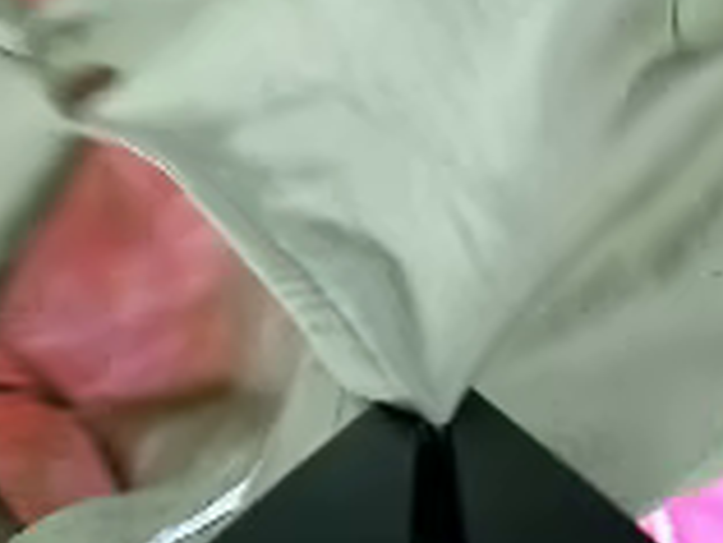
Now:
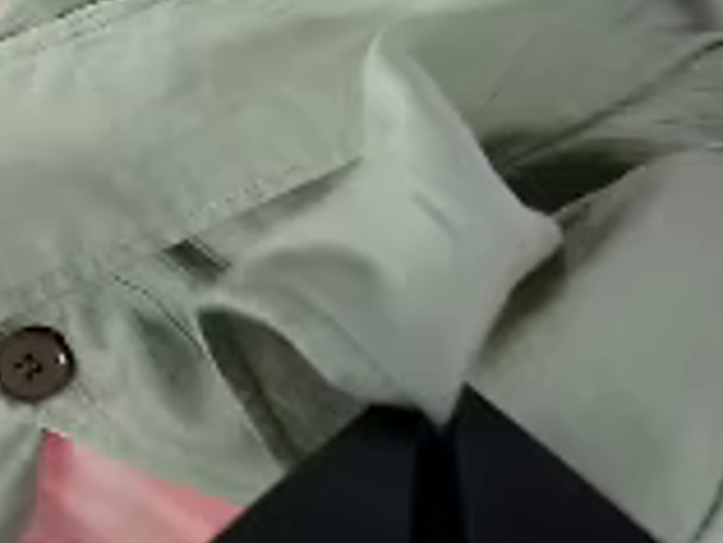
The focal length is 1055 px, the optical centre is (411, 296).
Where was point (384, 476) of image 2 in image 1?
on the gripper
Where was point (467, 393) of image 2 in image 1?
on the gripper
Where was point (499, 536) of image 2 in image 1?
on the gripper
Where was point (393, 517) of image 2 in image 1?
on the gripper
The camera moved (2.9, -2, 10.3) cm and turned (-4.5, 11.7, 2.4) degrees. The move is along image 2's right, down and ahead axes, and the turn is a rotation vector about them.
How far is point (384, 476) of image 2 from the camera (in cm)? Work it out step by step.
In image 1: it moves with the camera, so can't triangulate
Depth by eye ≈ 12.5 cm
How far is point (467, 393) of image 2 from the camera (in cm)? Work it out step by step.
In image 1: it moves with the camera, so can't triangulate
Depth by eye ≈ 15.2 cm
